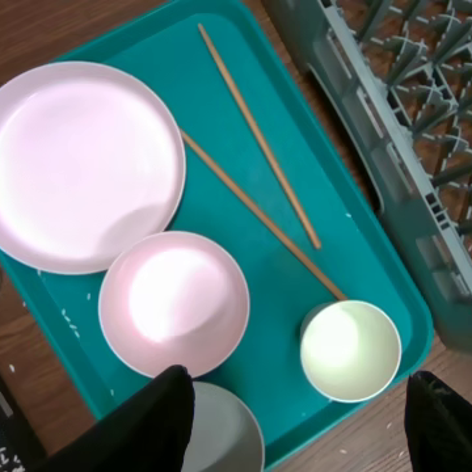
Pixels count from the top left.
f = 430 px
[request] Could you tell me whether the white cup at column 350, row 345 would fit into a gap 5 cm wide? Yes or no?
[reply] No.
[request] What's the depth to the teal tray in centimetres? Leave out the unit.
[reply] 40.1
